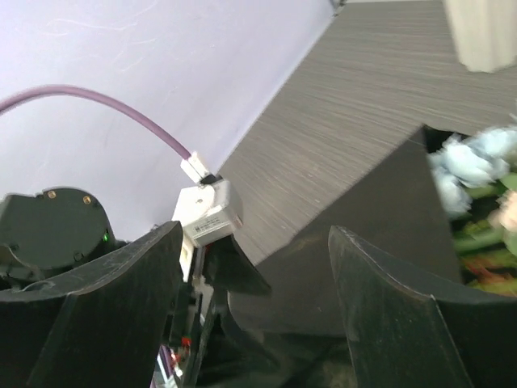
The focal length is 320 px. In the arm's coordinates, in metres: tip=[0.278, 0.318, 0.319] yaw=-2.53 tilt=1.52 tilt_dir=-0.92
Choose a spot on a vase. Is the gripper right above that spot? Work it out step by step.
Vase: pixel (484, 33)
Where the gripper would land: (423, 340)
Gap right in the image ~ 0.185 m
Gap up in the image ~ 0.318 m
Image right, in the arm's axes = (cos(yaw), sin(yaw)) = (cos(-2.53), sin(-2.53)) = (-0.819, -0.574)
Image up, in the arm's axes = (-sin(yaw), cos(yaw)) = (0.574, -0.819)
Move = gap right * image right + gap up * image up = 0.185 * (-0.819, -0.574) + 0.318 * (0.574, -0.819) = (0.031, -0.367) m
New position = tip + move = (0.278, 0.318) + (0.031, -0.367) = (0.309, -0.049) m
Length of the move = sqrt(0.031**2 + (-0.367)**2) = 0.368 m
Lined up (within 0.02 m)? 0.368 >= 0.02, so no
